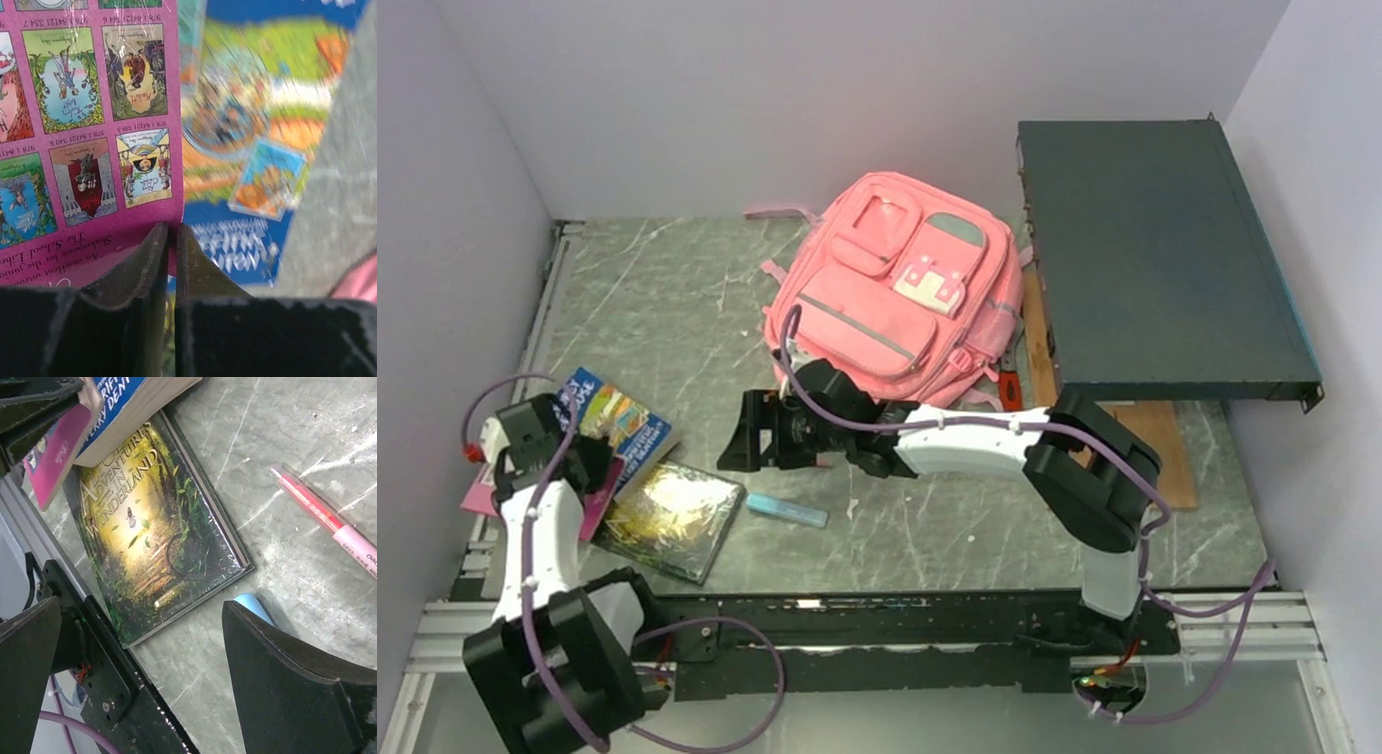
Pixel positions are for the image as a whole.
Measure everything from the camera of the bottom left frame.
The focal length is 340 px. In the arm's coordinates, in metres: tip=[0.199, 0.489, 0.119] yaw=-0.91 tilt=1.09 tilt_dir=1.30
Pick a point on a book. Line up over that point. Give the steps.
Book: pixel (140, 613)
Going straight down, the gripper lands at: (266, 585)
Gap right in the picture ≈ -0.105 m
Gap up in the picture ≈ -0.032 m
Picture right, in the arm's axes = (cos(yaw), sin(yaw)) = (cos(-0.91), sin(-0.91)) = (0.614, -0.790)
Picture up, in the arm's axes = (-sin(yaw), cos(yaw)) = (0.790, 0.614)
Move = gap right * picture right + gap up * picture up = -0.105 * (0.614, -0.790) + (-0.032) * (0.790, 0.614) = (-0.090, 0.063) m
New position = tip + move = (0.199, 0.489) + (-0.090, 0.063) = (0.109, 0.552) m
Distance to move = sqrt((-0.090)^2 + 0.063^2) = 0.110 m
Already lined up (within 0.02 m)? 0.110 >= 0.02, so no
